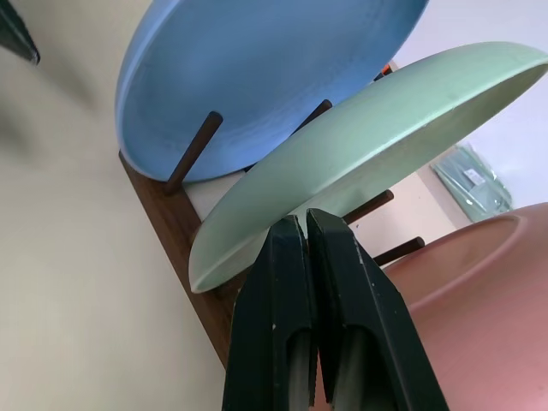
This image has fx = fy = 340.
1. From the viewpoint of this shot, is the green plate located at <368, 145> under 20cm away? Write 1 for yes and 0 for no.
1
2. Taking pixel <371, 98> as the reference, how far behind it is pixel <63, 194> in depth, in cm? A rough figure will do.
10cm.
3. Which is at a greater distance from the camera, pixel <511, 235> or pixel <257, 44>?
Pixel <257, 44> lies farther out.
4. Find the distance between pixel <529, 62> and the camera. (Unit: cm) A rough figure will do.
10cm.
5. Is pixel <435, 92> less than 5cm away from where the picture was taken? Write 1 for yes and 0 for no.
0
